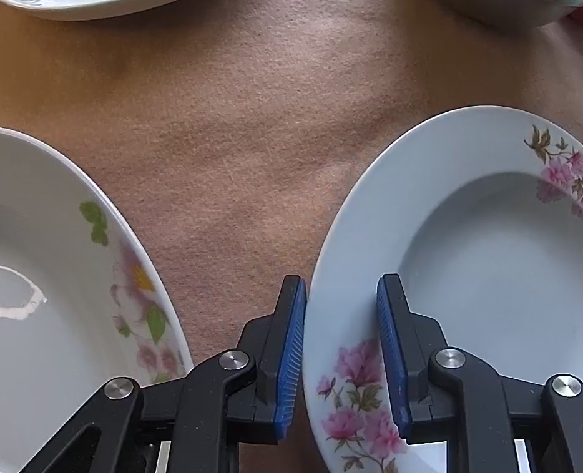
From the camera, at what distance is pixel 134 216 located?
0.138 meters

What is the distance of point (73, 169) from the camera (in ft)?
0.345

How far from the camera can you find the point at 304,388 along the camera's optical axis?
0.112 m

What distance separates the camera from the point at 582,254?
0.511ft

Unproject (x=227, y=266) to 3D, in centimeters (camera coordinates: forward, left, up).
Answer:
(14.2, 2.4, -1.1)

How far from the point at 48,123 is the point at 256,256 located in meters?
0.106

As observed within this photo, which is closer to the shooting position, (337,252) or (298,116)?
(337,252)

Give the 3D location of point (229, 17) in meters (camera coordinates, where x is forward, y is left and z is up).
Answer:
(0.157, 0.032, 0.100)

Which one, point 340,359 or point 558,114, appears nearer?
point 340,359

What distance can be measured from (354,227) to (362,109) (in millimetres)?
64

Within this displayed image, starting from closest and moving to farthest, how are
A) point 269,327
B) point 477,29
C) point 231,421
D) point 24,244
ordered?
1. point 231,421
2. point 269,327
3. point 24,244
4. point 477,29

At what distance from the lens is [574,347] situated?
152 millimetres

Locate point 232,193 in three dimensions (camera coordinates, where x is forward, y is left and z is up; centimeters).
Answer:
(14.6, 2.3, 1.6)

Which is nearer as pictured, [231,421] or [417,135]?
[231,421]

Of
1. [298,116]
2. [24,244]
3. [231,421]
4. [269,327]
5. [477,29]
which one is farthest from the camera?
[477,29]

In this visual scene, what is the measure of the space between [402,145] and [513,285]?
3.38 inches

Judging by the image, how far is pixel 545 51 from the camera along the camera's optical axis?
19.4cm

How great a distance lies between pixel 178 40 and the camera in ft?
0.494

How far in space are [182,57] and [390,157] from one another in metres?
0.099

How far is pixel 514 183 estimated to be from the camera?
147mm

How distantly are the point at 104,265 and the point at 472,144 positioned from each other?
144 mm

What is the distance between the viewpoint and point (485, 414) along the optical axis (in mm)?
61
